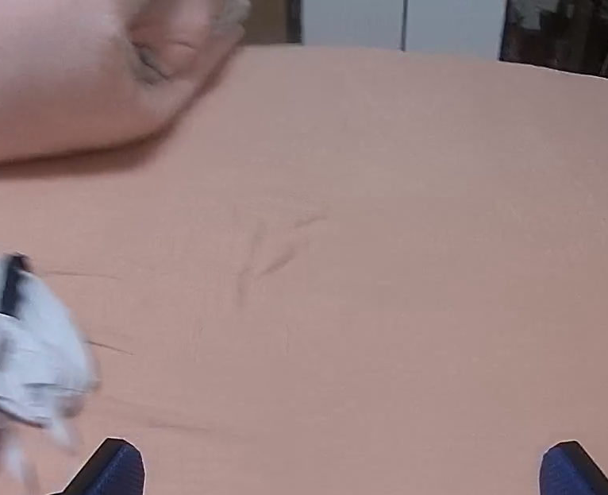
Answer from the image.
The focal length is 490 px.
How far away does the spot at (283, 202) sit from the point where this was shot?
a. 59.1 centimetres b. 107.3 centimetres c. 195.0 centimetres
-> a
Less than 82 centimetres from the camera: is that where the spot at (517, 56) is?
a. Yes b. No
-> b
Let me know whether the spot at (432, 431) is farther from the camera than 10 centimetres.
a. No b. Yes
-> b
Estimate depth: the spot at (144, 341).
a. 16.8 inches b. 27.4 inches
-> a
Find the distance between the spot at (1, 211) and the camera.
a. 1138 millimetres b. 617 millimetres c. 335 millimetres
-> b
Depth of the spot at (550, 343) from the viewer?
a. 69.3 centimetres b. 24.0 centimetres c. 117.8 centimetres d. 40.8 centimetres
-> d
